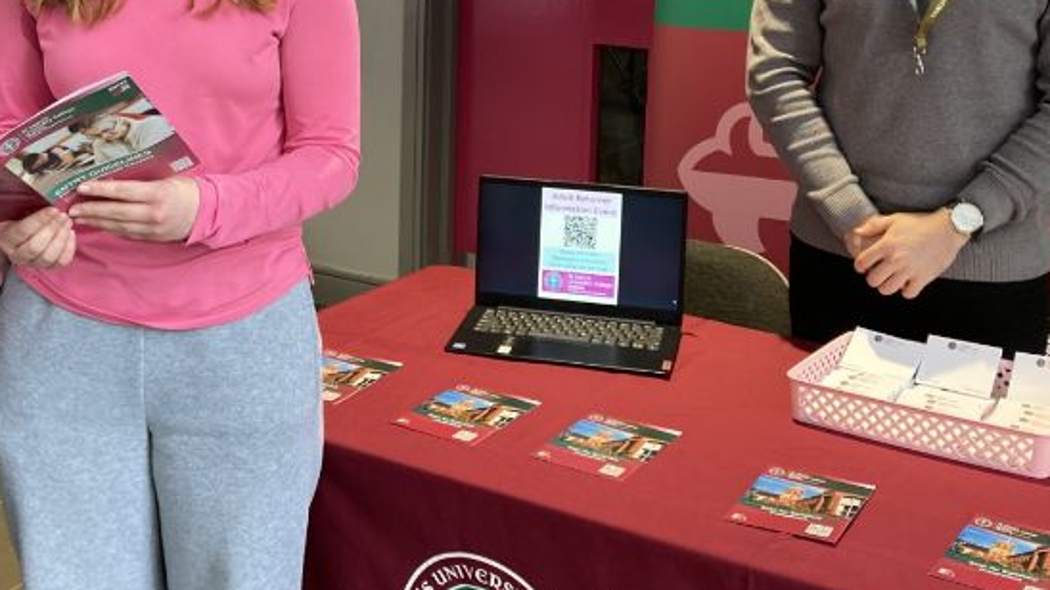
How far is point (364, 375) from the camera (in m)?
2.020
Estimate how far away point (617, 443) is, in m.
1.788
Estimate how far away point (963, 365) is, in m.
1.891
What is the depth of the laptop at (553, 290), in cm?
216.4
